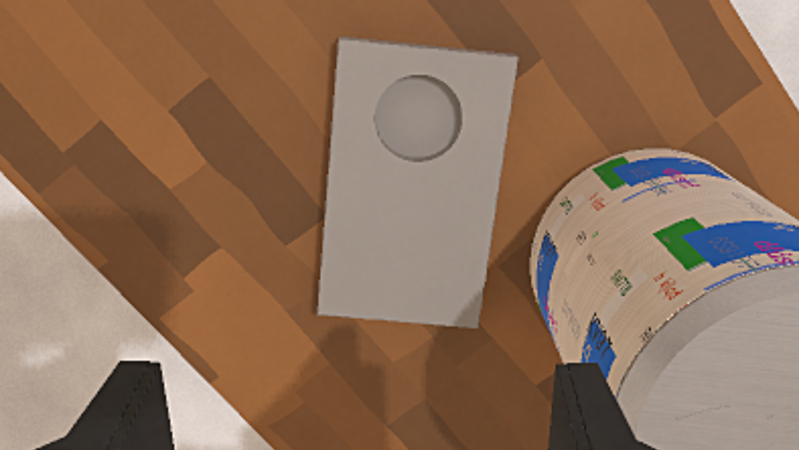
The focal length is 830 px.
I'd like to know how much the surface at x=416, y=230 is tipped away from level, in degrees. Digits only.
0
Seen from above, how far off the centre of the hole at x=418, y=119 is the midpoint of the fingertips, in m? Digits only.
0.03
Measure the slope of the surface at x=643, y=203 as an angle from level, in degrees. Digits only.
90
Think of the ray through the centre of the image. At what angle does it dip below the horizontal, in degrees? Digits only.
72
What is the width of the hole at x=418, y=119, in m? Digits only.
0.03
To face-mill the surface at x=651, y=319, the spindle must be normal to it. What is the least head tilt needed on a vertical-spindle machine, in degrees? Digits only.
89
